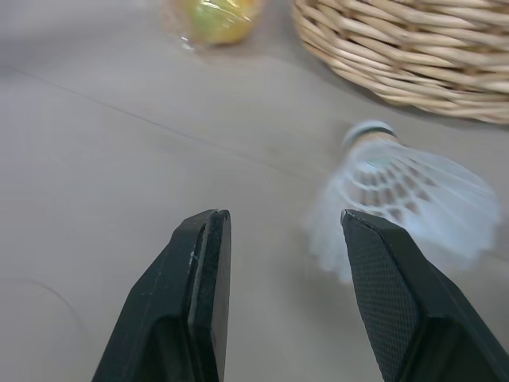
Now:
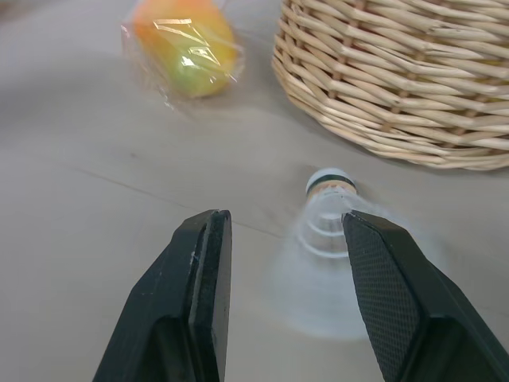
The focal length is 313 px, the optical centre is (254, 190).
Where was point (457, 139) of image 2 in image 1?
[470, 81]
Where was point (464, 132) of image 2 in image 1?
[477, 72]
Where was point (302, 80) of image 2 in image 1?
[315, 24]
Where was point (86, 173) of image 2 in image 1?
[104, 101]
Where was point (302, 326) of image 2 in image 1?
[281, 234]
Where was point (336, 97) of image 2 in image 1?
[347, 38]
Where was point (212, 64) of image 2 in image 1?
[230, 5]
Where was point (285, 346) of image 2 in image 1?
[261, 246]
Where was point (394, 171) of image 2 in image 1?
[402, 116]
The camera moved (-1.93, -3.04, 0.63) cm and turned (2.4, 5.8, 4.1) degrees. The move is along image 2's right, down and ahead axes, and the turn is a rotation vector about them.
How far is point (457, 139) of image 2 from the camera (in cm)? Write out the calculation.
Match in image 1: (470, 81)
Lens distortion: small
With the camera's turn undone = (470, 81) rotated by (-2.4, -5.8, -4.1) degrees = (417, 89)
Shift in y = 89 − 139 = -50 px
Pixels from centre = 89 − 190 = -101 px
Depth = (focal length × move down − pixels from centre × move ahead) ÷ shift = (313 × (-3.04) − (-101) × 0.63) ÷ (-50) = (-951.52 − (-63.63)) ÷ (-50) = -887.89 ÷ (-50) = 17.8 cm
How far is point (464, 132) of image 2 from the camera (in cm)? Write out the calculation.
Match in image 1: (477, 72)
Lens distortion: small
With the camera's turn undone = (477, 72) rotated by (-2.4, -5.8, -4.1) degrees = (422, 80)
Shift in y = 80 − 132 = -52 px
Pixels from centre = 80 − 190 = -110 px
Depth = (focal length × move down − pixels from centre × move ahead) ÷ shift = (313 × (-3.04) − (-110) × 0.63) ÷ (-52) = (-951.52 − (-69.3)) ÷ (-52) = -882.22 ÷ (-52) = 17.0 cm
